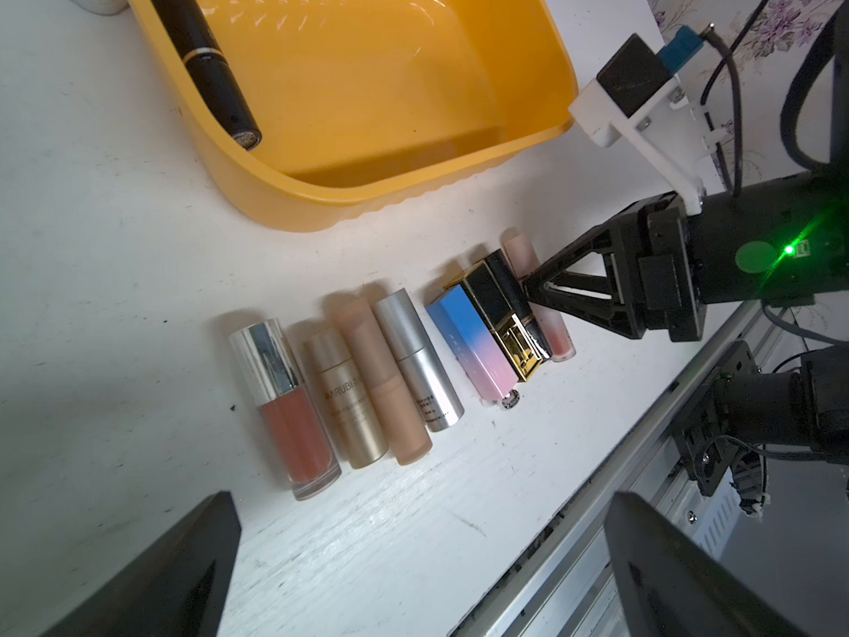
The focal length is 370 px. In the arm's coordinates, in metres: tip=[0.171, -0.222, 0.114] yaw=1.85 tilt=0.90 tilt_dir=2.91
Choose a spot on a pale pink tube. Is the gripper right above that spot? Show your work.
Pale pink tube: at (519, 249)
Spot straight below the gripper: (334, 473)
Gap right in the image ≈ 0.122 m
Gap up in the image ≈ 0.129 m
Image right, in the arm's axes = (cos(yaw), sin(yaw)) = (cos(1.85), sin(1.85)) = (-0.276, 0.961)
Image up, in the arm's axes = (-sin(yaw), cos(yaw)) = (-0.961, -0.276)
Move = gap right × image right + gap up × image up = 0.122 × (-0.276, 0.961) + 0.129 × (-0.961, -0.276) = (-0.158, 0.082) m
Goal = tip + move = (0.171, -0.222) + (-0.158, 0.082) = (0.013, -0.140) m
Distance to move = √((-0.158)² + 0.082²) = 0.178 m
Lined up (within 0.02 m)? 0.178 ≥ 0.02, so no
